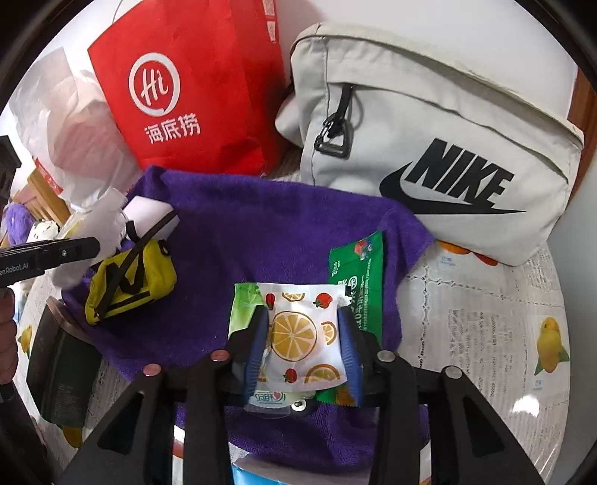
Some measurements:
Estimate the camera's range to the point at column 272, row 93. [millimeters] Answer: 216
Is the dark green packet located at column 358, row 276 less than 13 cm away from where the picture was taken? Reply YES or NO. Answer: NO
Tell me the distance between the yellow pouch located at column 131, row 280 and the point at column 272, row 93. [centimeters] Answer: 24.6
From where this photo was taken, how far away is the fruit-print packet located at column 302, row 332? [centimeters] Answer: 12.6
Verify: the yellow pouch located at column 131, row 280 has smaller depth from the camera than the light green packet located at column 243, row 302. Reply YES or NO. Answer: NO
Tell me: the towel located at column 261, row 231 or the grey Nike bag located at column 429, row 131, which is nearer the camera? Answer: grey Nike bag
